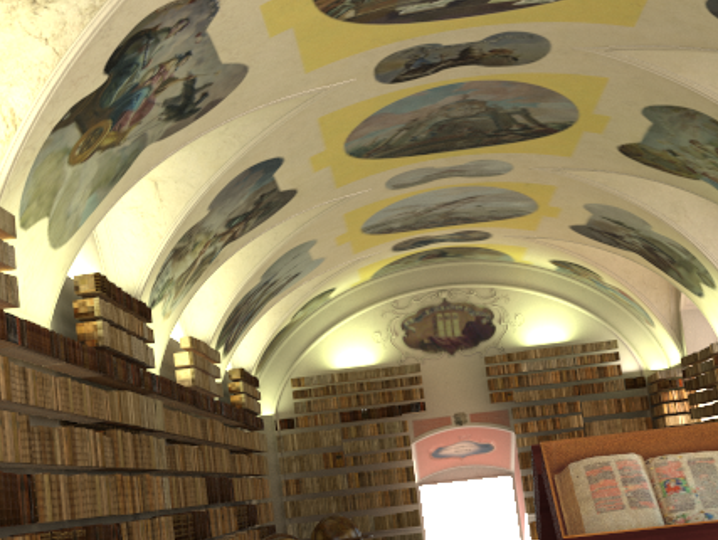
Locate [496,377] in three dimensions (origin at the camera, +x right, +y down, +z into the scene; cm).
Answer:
(359, 282, 3964)

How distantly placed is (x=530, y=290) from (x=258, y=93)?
21639 millimetres

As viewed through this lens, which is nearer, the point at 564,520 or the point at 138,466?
the point at 564,520

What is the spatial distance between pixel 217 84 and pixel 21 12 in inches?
177

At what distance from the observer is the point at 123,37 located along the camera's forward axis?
48.2 feet

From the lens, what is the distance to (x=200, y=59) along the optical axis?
660 inches

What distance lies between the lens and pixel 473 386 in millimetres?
39647

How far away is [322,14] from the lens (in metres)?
17.4

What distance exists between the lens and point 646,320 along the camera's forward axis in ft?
129

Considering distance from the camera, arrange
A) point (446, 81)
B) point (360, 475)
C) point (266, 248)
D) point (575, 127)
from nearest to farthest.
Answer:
point (446, 81) < point (575, 127) < point (266, 248) < point (360, 475)

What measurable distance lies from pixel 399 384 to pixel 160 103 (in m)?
22.5

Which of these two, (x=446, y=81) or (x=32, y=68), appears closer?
(x=32, y=68)

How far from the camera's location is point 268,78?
18840mm

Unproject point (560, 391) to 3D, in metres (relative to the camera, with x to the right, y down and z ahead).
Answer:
(5.12, 3.09, 38.73)

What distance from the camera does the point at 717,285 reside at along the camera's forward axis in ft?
101

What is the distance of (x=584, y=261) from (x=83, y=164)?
73.1 feet

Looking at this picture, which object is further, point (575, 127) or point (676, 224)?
point (676, 224)

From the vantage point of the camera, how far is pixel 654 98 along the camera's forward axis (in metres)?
22.3

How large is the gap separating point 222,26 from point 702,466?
9025 mm

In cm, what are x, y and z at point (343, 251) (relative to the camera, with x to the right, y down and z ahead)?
(-36, -42, 3400)

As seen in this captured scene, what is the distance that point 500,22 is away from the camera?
63.5ft

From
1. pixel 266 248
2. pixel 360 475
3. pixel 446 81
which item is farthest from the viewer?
pixel 360 475

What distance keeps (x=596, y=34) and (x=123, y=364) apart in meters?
7.56
